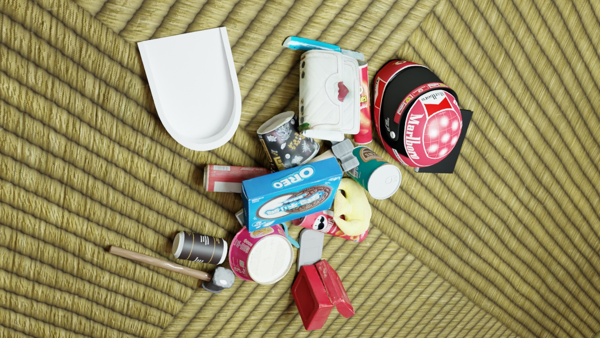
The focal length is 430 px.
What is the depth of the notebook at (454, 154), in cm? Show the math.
Opposite edges: (472, 111), (424, 172)
Actual size across the view ≈ 23.9 cm
Size in pixels = √((472 - 424)² + (172 - 111)²) = 78 px
Depth = focal length · actual size / size in pixels = 430 · 23.9 / 78 = 131.8 cm
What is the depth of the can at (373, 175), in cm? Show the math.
Opposite edges: (352, 152), (400, 184)
Actual size across the view ≈ 15.9 cm
Size in pixels = √((400 - 352)² + (184 - 152)²) = 58 px
Depth = focal length · actual size / size in pixels = 430 · 15.9 / 58 = 117.9 cm
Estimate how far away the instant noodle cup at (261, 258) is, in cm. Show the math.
Opposite edges: (228, 254), (293, 254)
Actual size across the view ≈ 17.5 cm
Size in pixels = 293 - 228 = 65 px
Depth = focal length · actual size / size in pixels = 430 · 17.5 / 65 = 115.8 cm
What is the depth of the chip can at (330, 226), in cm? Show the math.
Opposite edges: (292, 220), (364, 239)
Actual size across the view ≈ 21.7 cm
Size in pixels = √((364 - 292)² + (239 - 220)²) = 74 px
Depth = focal length · actual size / size in pixels = 430 · 21.7 / 74 = 126.1 cm
